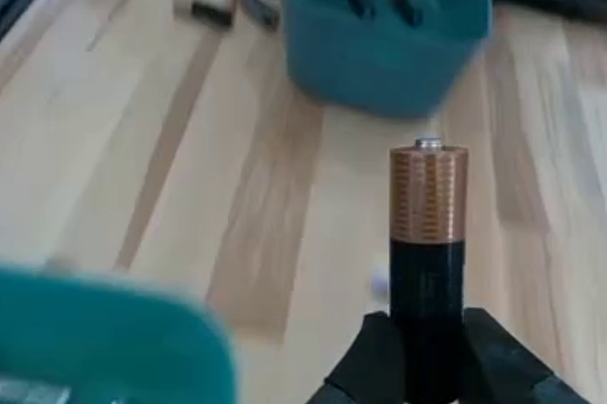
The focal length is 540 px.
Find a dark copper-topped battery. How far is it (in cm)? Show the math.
Position in the image: (428, 270)
Edges: (389, 272), (463, 272)
Size in the image = 463 - 389 = 74 px
Actual size: about 1.3 cm
Distance from the camera = focal length * actual size / size in the image = 540 * 1.3 / 74 = 9.5 cm
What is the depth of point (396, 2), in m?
0.492
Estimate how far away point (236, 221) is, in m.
0.329
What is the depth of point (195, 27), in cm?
42.6
